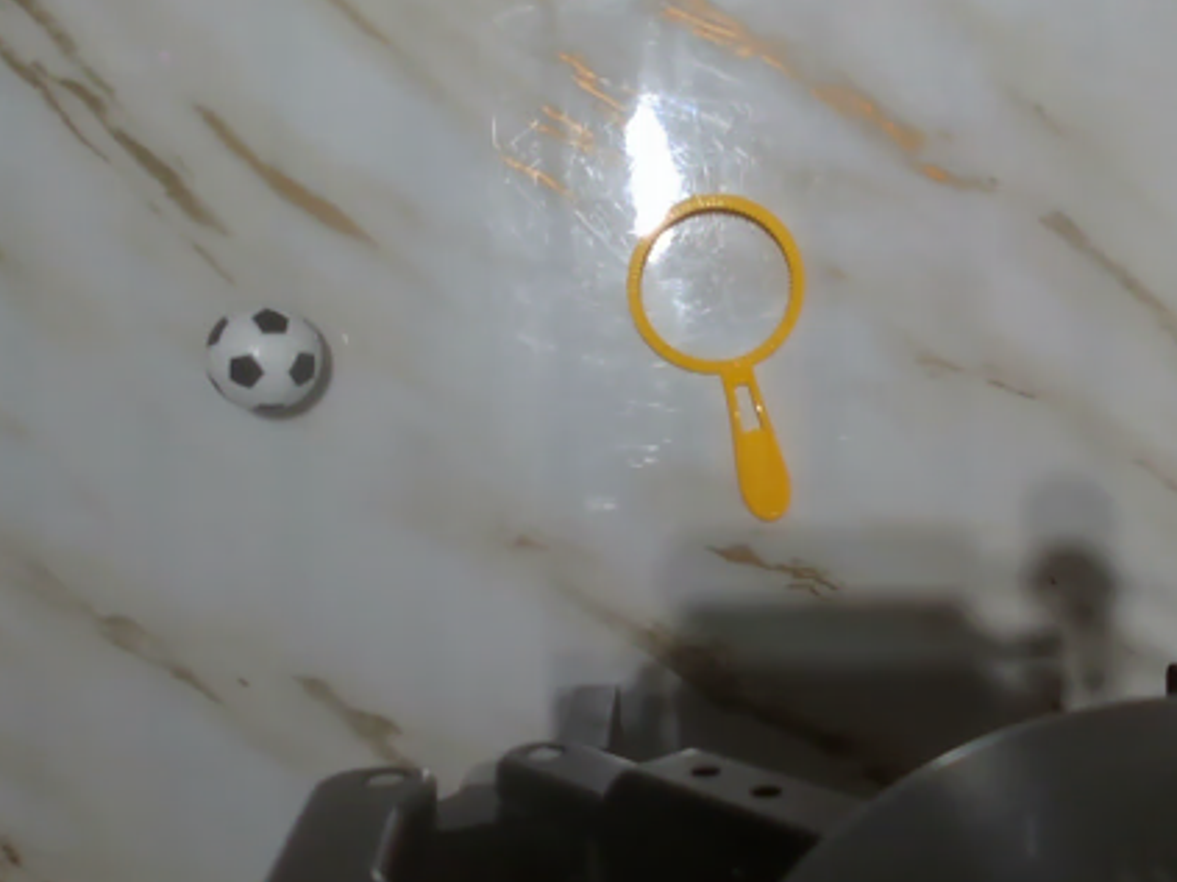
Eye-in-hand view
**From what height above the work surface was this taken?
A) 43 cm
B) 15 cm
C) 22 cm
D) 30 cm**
A

